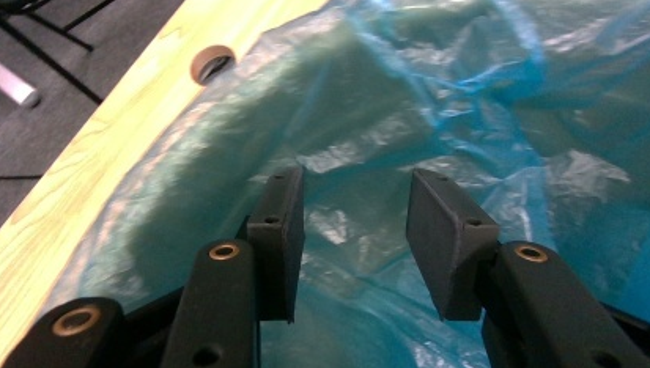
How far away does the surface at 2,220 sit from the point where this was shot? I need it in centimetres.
The surface at 2,220 sits about 106.5 cm away.

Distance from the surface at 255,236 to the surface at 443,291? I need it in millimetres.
Best guess: 46 mm.

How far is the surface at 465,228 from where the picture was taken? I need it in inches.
Somewhere near 2.9 in.

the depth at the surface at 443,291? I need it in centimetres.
I'd estimate 8.1 cm.

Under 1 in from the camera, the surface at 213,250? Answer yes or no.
No.

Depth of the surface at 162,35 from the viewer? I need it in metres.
Around 0.375 m.

